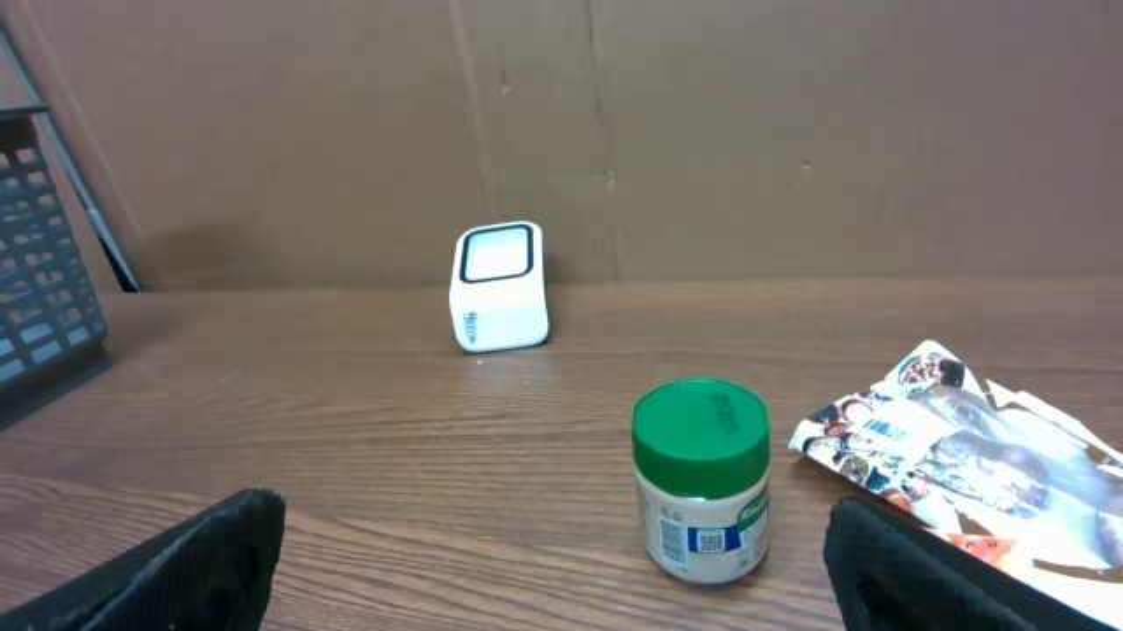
<question>I'm wondering whether the jar is less wide than 40 millimeters.
A: Yes
B: No</question>
<answer>B</answer>
